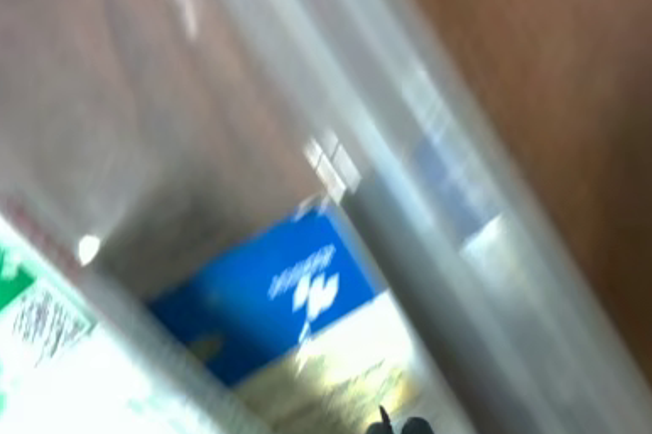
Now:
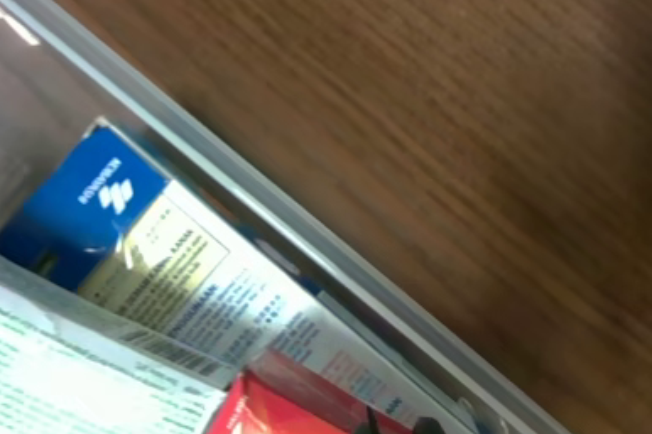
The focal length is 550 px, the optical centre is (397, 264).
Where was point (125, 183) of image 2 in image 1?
[333, 279]
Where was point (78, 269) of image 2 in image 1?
[242, 363]
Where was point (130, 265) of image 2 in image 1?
[307, 379]
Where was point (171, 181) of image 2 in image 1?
[384, 291]
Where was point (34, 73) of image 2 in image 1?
[229, 95]
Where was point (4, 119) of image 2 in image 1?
[178, 136]
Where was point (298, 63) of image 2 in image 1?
[521, 180]
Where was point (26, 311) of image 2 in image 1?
out of view
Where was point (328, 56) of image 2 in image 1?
[554, 183]
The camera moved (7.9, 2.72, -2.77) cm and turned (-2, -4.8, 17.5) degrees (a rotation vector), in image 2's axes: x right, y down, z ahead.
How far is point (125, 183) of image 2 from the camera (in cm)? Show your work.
Match in image 1: (333, 279)
Lens distortion: small
With the camera's turn undone = (333, 279) rotated by (2, 4.8, -17.5) degrees = (383, 272)
Parallax in x = 383 − 125 = 258 px
Pixels from centre = 383 − 397 = -14 px
Depth = (focal length × move right − pixels from centre × move ahead) ÷ parallax = (550 × 7.9 − (-14) × (-2.77)) ÷ 258 = (4345 − 38.78) ÷ 258 = 4306.22 ÷ 258 = 16.7 cm
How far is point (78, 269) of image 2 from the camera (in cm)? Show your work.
Match in image 1: (242, 363)
Lens distortion: small
With the camera's turn undone = (242, 363) rotated by (2, 4.8, -17.5) degrees = (324, 376)
Parallax in x = 324 − 78 = 246 px
Pixels from centre = 324 − 397 = -73 px
Depth = (focal length × move right − pixels from centre × move ahead) ÷ parallax = (550 × 7.9 − (-73) × (-2.77)) ÷ 246 = (4345 − 202.21) ÷ 246 = 4142.79 ÷ 246 = 16.8 cm
